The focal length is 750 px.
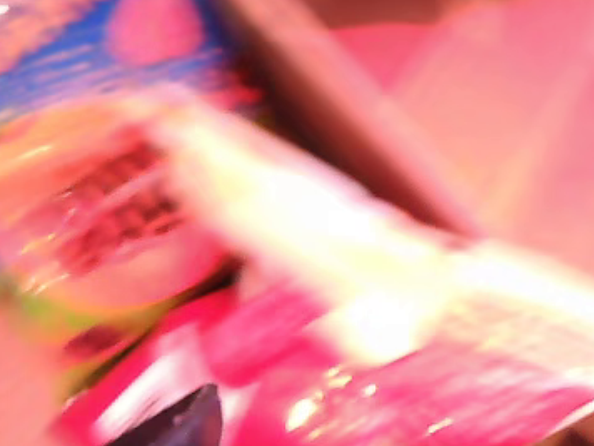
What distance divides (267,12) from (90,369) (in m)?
0.109

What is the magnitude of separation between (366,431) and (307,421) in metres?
0.013

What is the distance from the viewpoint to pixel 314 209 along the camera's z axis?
0.160 metres

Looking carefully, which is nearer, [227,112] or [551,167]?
[227,112]

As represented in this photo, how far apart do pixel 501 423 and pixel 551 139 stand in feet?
0.406

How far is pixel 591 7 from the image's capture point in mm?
250

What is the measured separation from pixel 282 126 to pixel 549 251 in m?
0.095

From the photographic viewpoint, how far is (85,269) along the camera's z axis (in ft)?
0.656

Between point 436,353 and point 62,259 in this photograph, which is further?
point 62,259

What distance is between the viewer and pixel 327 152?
0.235m

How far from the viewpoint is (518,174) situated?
24.2 cm

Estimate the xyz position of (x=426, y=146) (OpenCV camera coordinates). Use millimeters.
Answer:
(42, -25, 244)

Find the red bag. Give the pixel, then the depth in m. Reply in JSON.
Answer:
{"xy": [349, 380], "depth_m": 0.165}

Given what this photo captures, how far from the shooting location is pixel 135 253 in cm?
20.3

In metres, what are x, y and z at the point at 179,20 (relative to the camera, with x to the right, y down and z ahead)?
(-0.027, -0.048, 0.185)

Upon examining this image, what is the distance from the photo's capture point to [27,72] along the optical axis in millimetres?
179

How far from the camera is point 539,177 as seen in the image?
0.242 metres

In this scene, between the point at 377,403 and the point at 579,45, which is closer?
the point at 377,403
